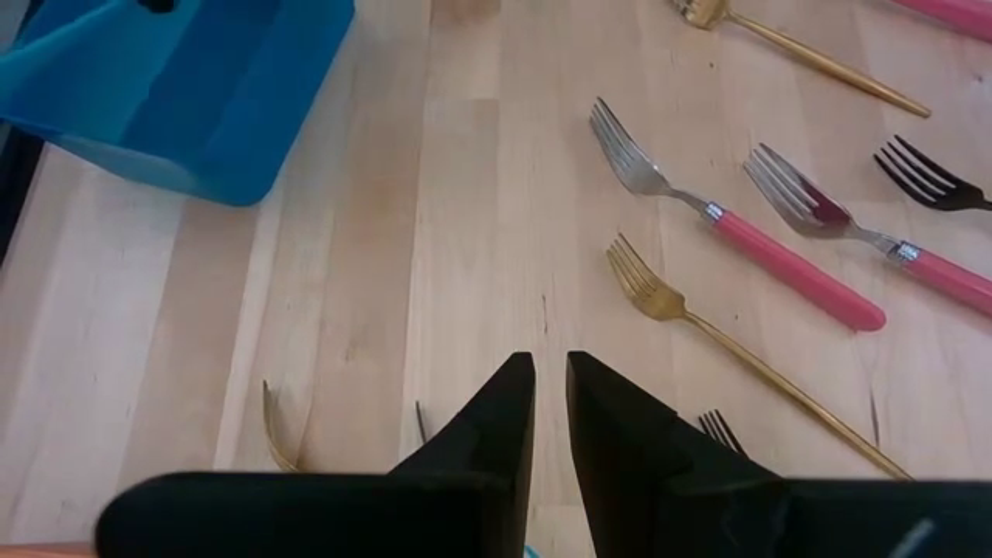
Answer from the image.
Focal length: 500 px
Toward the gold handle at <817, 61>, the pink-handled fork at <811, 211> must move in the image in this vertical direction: up.
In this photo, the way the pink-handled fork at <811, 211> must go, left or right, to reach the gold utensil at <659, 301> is left.
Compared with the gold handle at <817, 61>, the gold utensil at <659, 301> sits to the left in the photo.
